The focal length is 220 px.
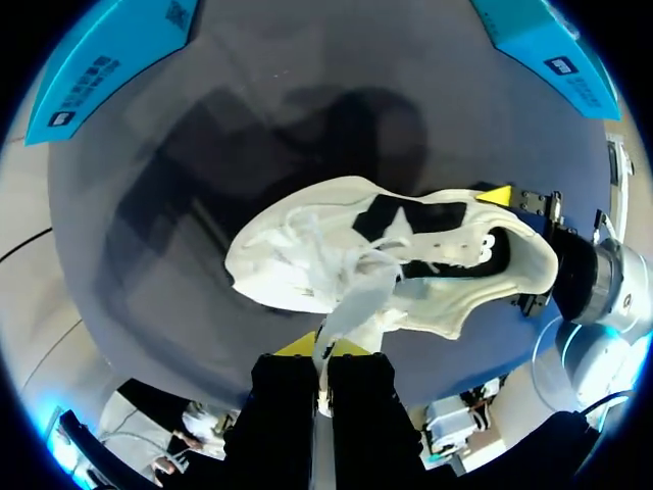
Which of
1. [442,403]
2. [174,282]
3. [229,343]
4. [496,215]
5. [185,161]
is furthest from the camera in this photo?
[442,403]

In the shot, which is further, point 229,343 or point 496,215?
point 229,343

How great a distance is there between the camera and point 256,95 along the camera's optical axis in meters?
0.165

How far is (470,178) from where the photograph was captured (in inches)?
7.48

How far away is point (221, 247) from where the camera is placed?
0.219 m

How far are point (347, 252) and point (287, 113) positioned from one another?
0.144 meters

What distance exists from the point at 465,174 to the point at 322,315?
0.231m

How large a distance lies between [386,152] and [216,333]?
1.011 feet

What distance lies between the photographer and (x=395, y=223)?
140mm

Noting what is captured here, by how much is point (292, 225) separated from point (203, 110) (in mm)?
167

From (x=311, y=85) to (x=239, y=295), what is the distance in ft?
0.793

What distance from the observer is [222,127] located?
0.574ft

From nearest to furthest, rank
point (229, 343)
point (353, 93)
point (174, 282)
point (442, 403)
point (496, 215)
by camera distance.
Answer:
point (496, 215) < point (353, 93) < point (174, 282) < point (229, 343) < point (442, 403)

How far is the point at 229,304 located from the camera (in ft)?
0.801

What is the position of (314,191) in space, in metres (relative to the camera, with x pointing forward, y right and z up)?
(0.179, -0.008, 0.050)

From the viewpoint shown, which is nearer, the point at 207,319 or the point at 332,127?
the point at 332,127

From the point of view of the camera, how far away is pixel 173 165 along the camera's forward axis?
0.186 meters

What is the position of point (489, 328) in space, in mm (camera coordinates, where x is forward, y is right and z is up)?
(264, 274, -130)

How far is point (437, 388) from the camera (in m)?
0.315

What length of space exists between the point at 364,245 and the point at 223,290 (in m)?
0.185

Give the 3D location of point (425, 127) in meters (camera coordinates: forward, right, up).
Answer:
(0.174, 0.102, 0.124)

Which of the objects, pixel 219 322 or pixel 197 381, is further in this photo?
pixel 197 381

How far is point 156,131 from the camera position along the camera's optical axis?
169mm
